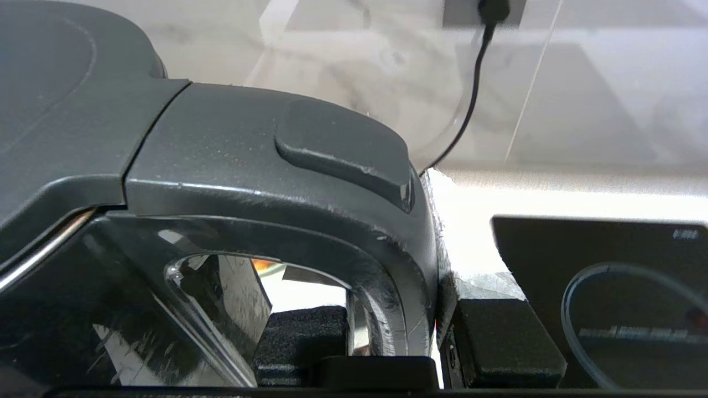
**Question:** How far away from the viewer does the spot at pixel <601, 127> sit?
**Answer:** 49.8cm

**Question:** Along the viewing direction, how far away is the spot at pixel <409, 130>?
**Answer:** 52.1cm

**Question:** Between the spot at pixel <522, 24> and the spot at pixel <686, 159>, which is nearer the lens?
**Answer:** The spot at pixel <522, 24>

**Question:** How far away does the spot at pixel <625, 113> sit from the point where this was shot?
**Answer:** 48.0cm

